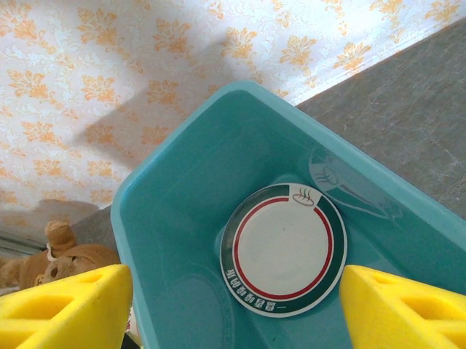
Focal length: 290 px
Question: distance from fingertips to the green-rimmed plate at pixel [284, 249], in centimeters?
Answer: The green-rimmed plate at pixel [284, 249] is 29.9 cm away.

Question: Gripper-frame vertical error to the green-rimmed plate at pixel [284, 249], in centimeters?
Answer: The TCP, moving up or down in the gripper's own frame to center on the green-rimmed plate at pixel [284, 249], needs to go 18.5 cm down.

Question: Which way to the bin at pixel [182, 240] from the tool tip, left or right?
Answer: Left, as far as I can tell.

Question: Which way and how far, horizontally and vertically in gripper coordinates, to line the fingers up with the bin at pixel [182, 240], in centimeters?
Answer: To center the bin at pixel [182, 240] on the tool axis, the gripper moves 7.5 cm left and 18.5 cm down.

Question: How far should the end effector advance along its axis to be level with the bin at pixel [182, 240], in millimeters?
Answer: Close to 244 mm.

